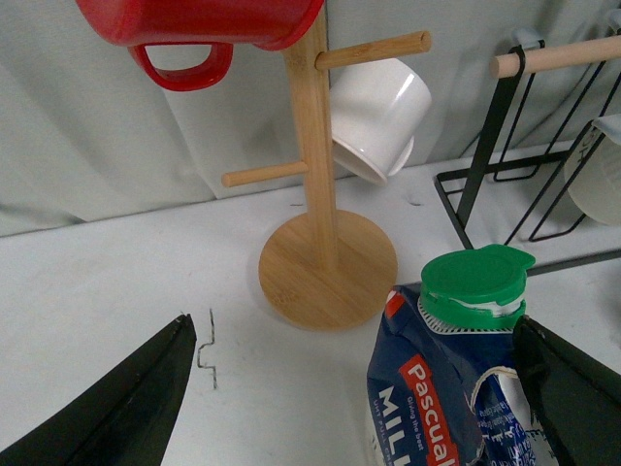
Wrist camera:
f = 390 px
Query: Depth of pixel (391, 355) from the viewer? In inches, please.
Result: 6.7 in
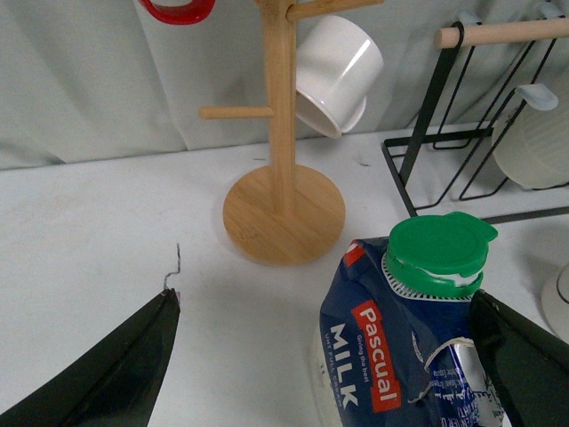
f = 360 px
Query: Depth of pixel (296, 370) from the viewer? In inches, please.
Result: 11.3 in
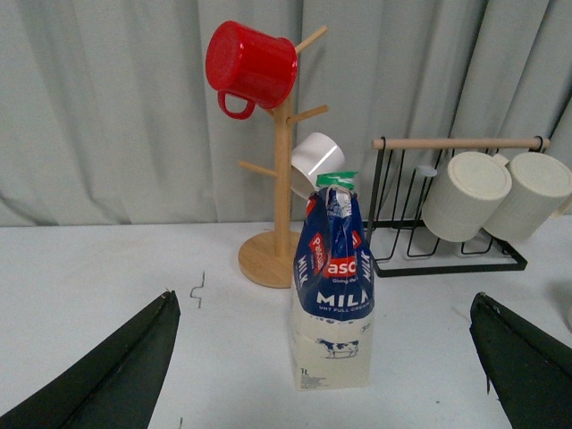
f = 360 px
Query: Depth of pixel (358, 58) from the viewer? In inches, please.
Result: 17.8 in
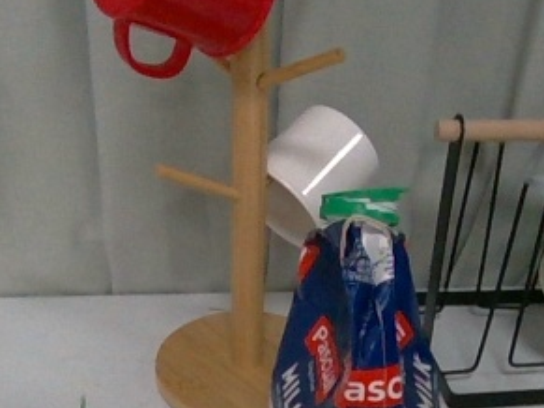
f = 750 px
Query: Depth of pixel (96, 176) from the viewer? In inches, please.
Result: 21.2 in
